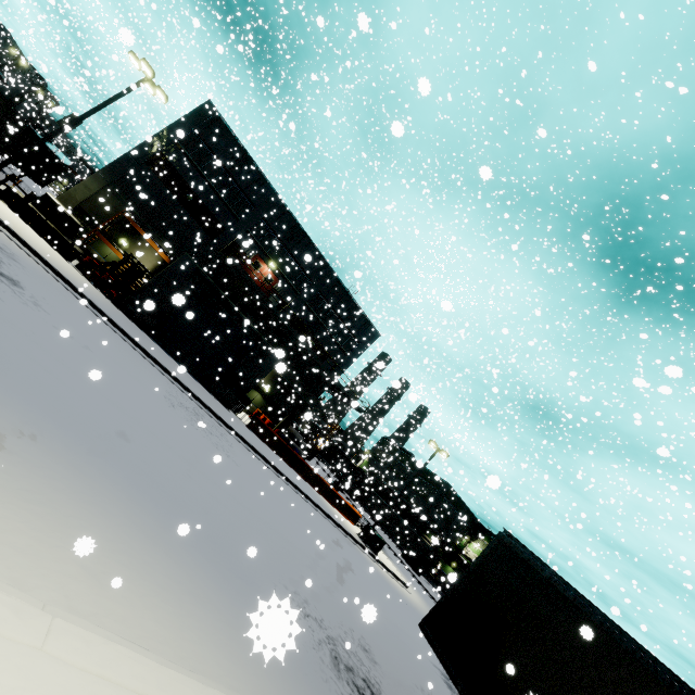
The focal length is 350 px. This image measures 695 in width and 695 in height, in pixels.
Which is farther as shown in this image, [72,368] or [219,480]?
[219,480]

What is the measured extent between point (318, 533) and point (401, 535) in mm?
37021

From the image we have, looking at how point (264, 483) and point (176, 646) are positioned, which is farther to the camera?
point (264, 483)

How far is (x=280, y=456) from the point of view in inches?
989

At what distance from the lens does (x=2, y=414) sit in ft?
17.0

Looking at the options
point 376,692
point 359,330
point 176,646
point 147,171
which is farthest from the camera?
point 359,330

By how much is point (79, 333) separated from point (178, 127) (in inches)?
888

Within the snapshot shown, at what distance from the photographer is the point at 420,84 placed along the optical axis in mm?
2730

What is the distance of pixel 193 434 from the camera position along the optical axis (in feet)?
41.7

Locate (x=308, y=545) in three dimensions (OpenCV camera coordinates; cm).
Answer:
(-149, 766, 1343)

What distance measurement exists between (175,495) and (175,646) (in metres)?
3.71

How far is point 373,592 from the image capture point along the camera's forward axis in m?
16.0

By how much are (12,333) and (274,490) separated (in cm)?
1186

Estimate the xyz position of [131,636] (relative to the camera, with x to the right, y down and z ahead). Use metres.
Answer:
(-2.45, 3.29, 3.95)

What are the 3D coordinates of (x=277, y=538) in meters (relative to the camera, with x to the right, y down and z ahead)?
(-2.22, 6.05, 11.03)

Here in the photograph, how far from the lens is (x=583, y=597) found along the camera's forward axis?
6.38 meters

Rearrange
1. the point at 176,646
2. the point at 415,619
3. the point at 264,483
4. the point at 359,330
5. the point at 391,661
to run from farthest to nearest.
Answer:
the point at 359,330 → the point at 415,619 → the point at 264,483 → the point at 391,661 → the point at 176,646

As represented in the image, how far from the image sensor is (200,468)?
34.0ft

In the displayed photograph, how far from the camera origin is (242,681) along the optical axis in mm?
4793

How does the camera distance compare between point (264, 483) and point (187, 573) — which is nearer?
point (187, 573)

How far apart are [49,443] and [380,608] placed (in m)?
14.6

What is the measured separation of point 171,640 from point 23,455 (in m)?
3.20

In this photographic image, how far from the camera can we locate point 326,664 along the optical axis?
711 centimetres
